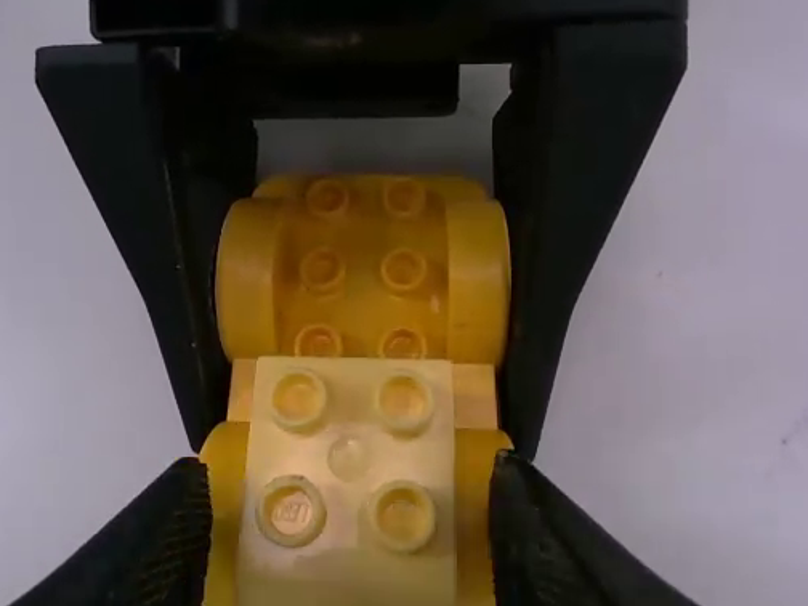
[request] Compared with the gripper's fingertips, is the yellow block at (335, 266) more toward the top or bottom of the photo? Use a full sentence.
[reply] The yellow block at (335, 266) is closer to the top edge than the gripper's fingertips.
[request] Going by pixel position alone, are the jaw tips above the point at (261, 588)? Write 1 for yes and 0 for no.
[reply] 1.
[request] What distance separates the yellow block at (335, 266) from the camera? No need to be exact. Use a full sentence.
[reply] The yellow block at (335, 266) has a depth from the camera of 0.11 meters.
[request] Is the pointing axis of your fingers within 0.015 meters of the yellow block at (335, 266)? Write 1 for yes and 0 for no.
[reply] 0
